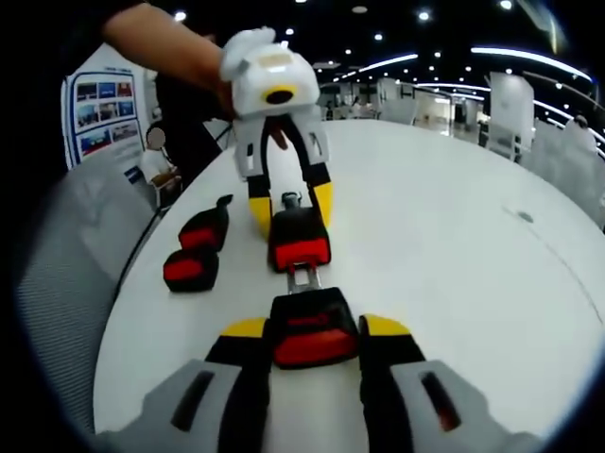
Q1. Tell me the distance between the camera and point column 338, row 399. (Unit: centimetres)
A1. 8.3

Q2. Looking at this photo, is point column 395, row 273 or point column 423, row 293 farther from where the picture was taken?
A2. point column 395, row 273

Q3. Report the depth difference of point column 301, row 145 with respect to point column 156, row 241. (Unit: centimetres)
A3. -5.7

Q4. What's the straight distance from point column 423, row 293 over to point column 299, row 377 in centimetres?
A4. 11.2

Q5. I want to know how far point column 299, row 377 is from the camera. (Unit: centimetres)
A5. 9.7

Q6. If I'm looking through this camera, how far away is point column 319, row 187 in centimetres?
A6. 19.6

